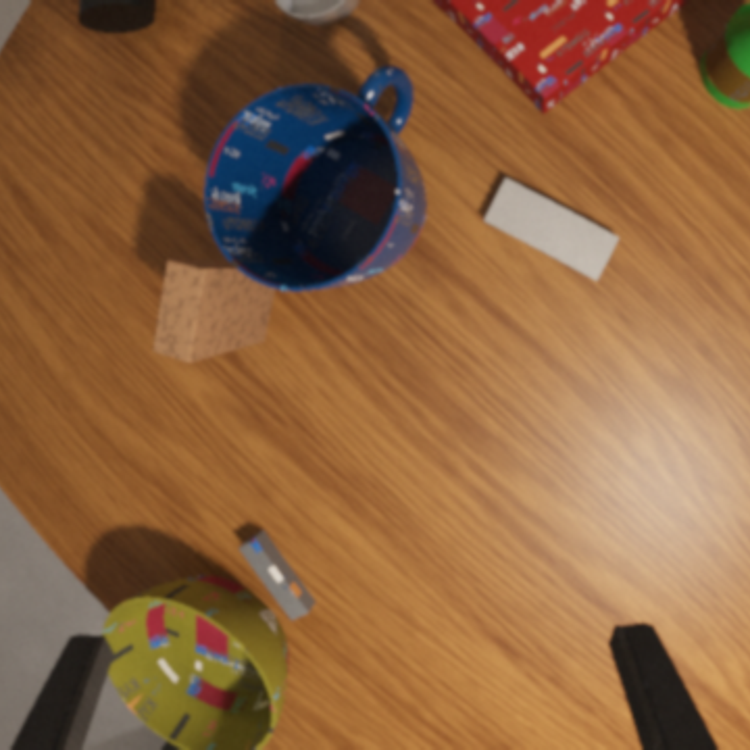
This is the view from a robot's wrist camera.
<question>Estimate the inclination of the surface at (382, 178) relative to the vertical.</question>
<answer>90 degrees.</answer>
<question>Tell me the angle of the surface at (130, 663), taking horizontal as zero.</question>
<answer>79 degrees.</answer>
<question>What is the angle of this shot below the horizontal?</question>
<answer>72 degrees.</answer>
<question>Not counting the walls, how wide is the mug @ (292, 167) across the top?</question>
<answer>94 mm.</answer>
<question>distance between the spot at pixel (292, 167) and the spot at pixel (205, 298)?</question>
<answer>105 mm.</answer>
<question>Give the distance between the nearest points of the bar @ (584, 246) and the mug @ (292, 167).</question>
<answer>34 mm.</answer>
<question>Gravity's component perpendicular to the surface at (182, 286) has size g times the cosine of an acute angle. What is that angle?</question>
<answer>0 degrees.</answer>
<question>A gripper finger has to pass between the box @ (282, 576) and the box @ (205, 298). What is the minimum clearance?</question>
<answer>134 mm.</answer>
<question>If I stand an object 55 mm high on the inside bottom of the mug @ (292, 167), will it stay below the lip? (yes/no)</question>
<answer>Yes.</answer>
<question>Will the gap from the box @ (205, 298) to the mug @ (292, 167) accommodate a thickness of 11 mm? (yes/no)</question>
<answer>Yes.</answer>
